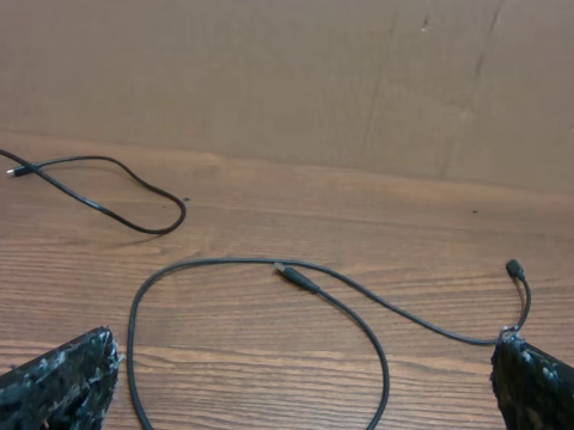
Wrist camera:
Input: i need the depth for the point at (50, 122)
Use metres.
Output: 0.592 metres or so.
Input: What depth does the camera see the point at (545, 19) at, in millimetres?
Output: 527 millimetres, roughly.
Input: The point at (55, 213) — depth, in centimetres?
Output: It's 42.6 centimetres away.
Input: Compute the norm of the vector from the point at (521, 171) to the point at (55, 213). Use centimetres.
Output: About 68.6 centimetres.
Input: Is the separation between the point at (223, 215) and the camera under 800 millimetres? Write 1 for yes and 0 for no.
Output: 1
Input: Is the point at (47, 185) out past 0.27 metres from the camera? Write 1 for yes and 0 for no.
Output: 1
